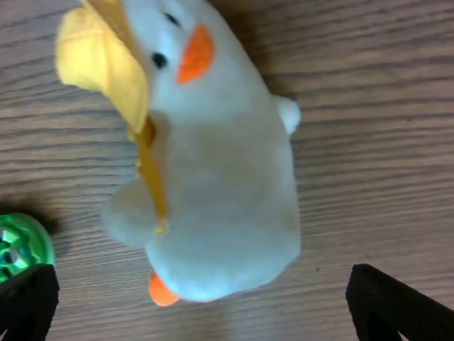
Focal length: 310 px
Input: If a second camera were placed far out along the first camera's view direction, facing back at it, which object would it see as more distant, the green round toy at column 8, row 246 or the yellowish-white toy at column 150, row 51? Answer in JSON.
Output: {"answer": "the yellowish-white toy"}
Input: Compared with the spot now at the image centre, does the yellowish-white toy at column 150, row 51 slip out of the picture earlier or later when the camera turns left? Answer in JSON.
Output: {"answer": "later"}
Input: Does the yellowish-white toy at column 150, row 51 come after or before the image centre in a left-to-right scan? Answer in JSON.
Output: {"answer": "before"}
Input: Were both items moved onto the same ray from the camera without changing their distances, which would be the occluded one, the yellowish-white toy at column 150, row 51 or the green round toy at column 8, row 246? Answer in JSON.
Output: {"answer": "the green round toy"}
